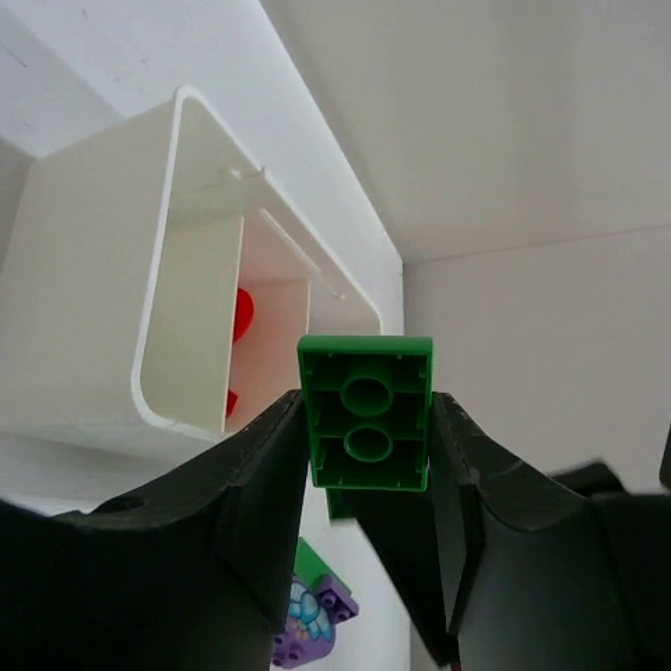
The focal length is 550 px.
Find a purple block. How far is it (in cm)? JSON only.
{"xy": [334, 597], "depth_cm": 38.9}
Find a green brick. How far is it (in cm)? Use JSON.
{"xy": [365, 383], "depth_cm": 13.9}
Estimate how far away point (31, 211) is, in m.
0.233
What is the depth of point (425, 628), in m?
0.213
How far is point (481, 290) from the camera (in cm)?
96.6
